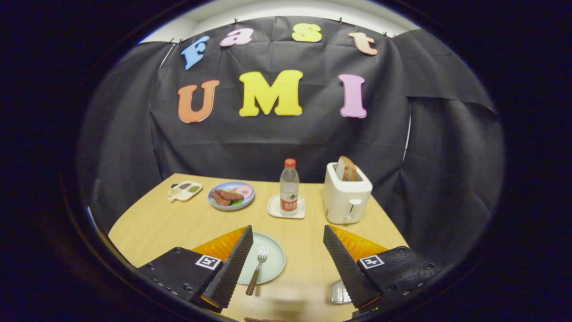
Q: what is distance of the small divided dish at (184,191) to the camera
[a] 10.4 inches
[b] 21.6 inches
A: b
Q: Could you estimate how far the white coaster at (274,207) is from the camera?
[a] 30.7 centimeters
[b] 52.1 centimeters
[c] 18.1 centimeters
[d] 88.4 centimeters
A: b
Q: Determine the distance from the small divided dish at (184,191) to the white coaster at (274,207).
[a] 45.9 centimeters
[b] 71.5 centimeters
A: a
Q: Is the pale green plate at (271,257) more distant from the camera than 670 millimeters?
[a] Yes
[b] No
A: b
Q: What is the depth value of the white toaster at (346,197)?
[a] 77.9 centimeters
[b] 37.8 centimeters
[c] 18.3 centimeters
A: b
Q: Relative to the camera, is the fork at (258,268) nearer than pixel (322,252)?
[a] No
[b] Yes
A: b
